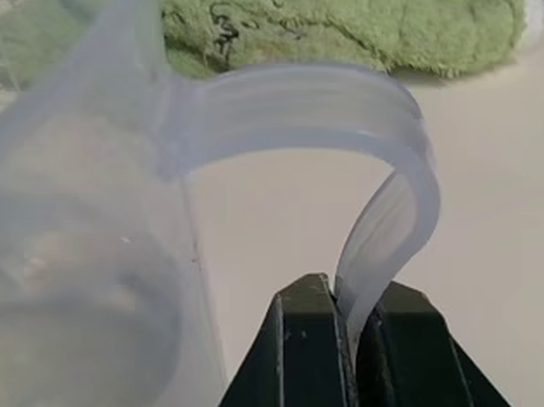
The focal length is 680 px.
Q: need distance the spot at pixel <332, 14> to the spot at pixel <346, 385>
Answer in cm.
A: Roughly 19.7 cm.
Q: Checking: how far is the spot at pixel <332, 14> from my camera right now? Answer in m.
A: Roughly 0.246 m.
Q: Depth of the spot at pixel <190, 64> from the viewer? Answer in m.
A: Roughly 0.230 m.
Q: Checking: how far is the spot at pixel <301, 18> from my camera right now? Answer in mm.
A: Roughly 244 mm.
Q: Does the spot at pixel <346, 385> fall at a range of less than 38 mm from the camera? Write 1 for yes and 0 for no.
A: 0
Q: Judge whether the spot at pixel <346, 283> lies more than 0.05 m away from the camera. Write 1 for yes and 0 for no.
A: 1
